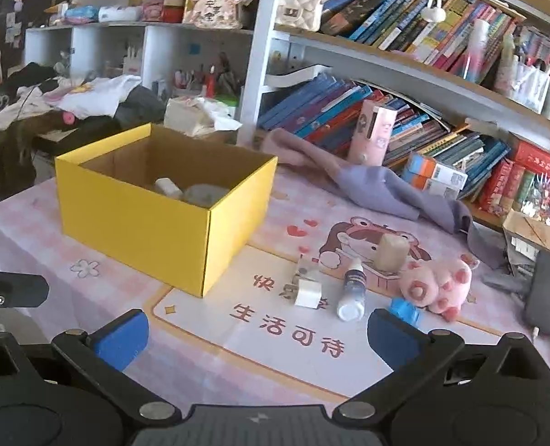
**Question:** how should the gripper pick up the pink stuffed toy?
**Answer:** gently, around its soft body

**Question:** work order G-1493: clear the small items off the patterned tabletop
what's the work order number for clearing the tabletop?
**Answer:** the work order number is G-1493.

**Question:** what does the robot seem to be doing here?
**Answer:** it looks like it's sorting small items on the table, probably putting them into the open box.

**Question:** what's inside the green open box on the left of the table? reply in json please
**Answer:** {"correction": "the open box on the left is yellow, not green", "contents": "a couple of greyish or whitish items"}

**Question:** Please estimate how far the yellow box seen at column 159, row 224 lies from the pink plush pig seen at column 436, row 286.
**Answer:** 36.5 cm

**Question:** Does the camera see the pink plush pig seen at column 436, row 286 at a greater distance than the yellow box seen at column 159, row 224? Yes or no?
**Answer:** Yes

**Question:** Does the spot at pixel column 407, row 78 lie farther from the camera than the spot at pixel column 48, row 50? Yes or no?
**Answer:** No

